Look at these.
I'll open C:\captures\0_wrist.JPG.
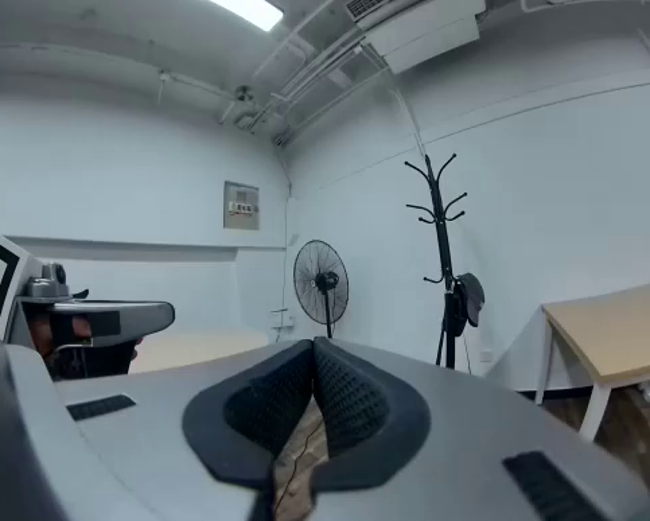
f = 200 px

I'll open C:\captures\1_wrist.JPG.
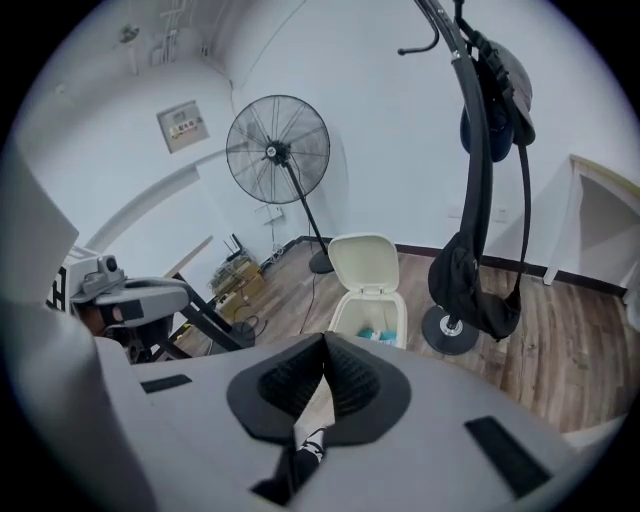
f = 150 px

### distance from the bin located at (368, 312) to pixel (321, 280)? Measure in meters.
0.78 m

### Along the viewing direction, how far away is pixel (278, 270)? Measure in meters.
1.80 m

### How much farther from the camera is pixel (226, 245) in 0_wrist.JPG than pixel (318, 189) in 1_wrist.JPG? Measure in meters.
0.68 m

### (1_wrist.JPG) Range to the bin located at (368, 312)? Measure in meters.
0.59 m

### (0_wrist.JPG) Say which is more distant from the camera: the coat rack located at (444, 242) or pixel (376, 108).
Pixel (376, 108)

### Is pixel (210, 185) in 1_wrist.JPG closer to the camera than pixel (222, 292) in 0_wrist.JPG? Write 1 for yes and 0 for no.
1

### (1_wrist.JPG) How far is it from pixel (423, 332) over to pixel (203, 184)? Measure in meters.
2.35 m

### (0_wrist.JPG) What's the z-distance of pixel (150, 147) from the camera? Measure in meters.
1.47 m

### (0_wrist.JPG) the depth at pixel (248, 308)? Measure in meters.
2.32 m

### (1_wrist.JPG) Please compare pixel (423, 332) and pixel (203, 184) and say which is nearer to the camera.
Pixel (423, 332)

